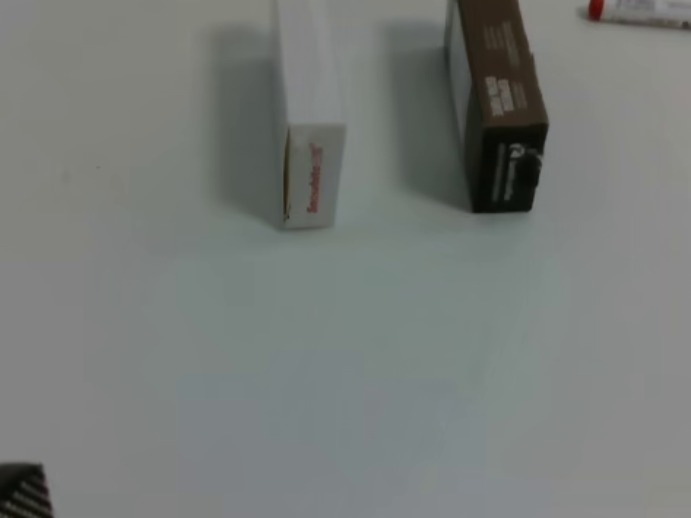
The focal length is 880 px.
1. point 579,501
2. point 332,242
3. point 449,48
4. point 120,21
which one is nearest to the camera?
point 579,501

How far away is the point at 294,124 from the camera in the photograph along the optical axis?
42.2 centimetres

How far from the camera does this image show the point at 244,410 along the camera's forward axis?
40.4cm

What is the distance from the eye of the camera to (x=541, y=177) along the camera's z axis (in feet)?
1.634

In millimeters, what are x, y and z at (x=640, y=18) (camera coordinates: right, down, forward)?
(189, -154, 572)

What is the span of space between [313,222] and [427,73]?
14.1 centimetres

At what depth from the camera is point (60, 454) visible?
1.285ft

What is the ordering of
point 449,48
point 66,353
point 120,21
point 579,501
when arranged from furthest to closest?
1. point 120,21
2. point 449,48
3. point 66,353
4. point 579,501

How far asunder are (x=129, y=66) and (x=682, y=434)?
0.382m

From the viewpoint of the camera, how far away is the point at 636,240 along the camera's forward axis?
0.467 meters

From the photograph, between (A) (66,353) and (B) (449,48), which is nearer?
(A) (66,353)

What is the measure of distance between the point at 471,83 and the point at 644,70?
0.509 ft

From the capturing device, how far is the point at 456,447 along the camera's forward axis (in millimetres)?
392

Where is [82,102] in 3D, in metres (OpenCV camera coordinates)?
(-0.155, -0.092, 0.535)

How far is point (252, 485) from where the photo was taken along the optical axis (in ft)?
1.251

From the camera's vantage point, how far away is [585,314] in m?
0.437

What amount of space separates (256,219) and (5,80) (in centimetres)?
19.2

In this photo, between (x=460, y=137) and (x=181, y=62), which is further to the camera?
(x=181, y=62)

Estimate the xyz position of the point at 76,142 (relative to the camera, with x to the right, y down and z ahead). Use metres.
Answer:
(-0.153, -0.066, 0.515)

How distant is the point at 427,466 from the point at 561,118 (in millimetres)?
242

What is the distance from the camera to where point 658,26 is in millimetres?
576

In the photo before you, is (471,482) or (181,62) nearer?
(471,482)

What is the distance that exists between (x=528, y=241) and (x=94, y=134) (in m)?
0.254
